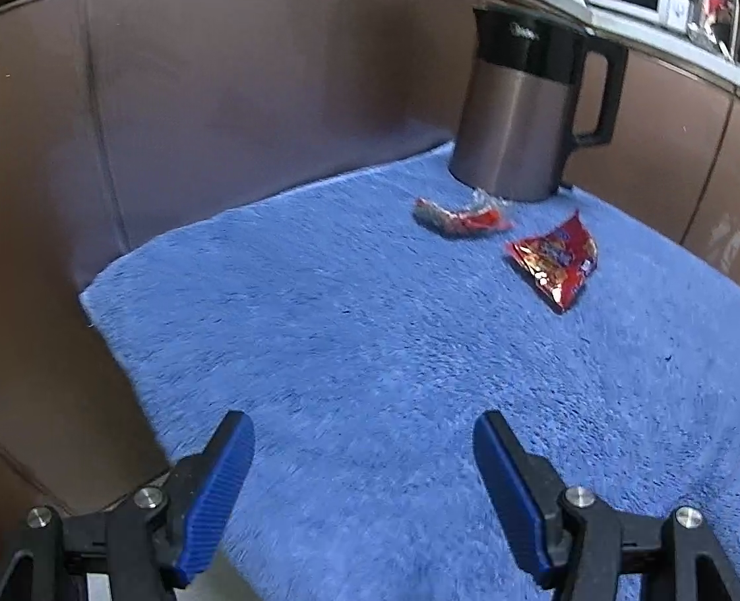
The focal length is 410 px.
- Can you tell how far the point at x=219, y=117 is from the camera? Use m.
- 0.347 metres
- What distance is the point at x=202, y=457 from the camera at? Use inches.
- 3.5 inches
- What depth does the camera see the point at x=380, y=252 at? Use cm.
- 36.0 centimetres
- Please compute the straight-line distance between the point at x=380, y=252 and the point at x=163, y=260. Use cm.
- 19.5 centimetres
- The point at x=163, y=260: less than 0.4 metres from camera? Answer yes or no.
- yes
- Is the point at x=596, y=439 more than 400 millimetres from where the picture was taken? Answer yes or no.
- no
